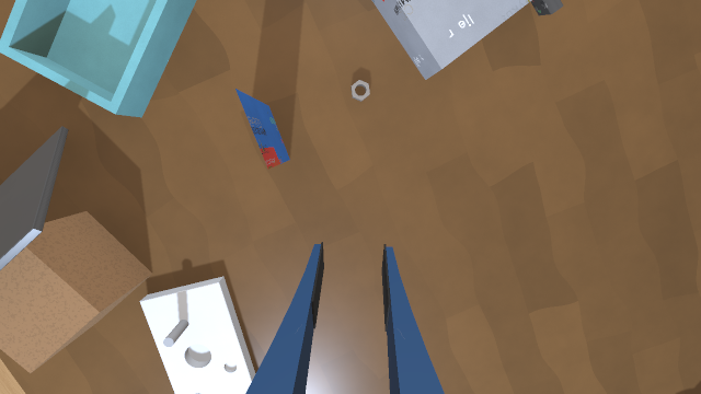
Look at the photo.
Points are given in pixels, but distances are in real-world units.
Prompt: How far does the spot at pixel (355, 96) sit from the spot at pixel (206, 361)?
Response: approx. 308 mm

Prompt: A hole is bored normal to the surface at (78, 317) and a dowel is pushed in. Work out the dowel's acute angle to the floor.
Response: approx. 90 deg

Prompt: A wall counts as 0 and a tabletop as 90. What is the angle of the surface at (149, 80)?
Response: approx. 0 deg

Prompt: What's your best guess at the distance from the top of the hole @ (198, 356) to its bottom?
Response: approx. 9 mm

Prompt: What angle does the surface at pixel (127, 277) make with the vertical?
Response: approx. 0 deg

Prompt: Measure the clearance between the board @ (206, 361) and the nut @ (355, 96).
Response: approx. 218 mm

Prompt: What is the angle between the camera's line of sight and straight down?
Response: approx. 10 deg

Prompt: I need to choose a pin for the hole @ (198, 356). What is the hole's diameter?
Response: approx. 27 mm

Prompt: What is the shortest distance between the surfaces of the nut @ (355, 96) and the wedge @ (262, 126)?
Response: approx. 76 mm

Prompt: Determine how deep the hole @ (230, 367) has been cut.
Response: approx. 4 mm

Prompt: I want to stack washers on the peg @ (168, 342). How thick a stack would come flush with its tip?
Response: approx. 31 mm

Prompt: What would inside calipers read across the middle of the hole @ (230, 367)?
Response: approx. 13 mm

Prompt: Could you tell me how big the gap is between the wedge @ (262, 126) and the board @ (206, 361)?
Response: approx. 123 mm

